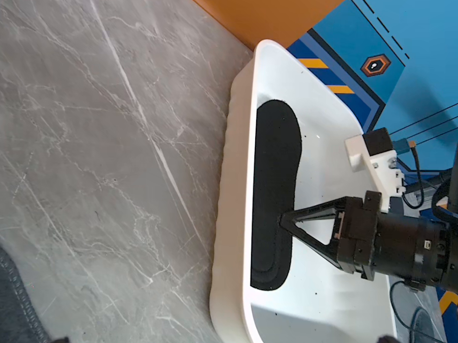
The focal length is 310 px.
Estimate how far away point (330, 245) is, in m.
0.32
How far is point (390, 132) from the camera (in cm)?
67.0
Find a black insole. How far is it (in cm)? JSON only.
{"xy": [278, 131], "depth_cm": 44.2}
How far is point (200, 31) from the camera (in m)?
0.43
